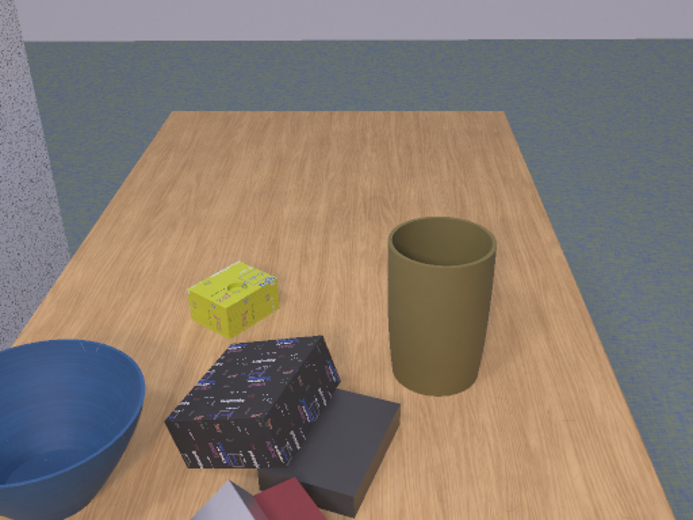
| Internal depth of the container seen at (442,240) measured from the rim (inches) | 5.0 inches |
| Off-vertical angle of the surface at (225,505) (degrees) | 56° |
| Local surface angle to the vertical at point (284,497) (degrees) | 90° |
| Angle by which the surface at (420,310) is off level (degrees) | 89° |
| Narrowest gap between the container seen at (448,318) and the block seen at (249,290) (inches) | 5.4 inches |
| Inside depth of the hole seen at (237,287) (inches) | 0.2 inches |
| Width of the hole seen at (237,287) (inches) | 0.8 inches |
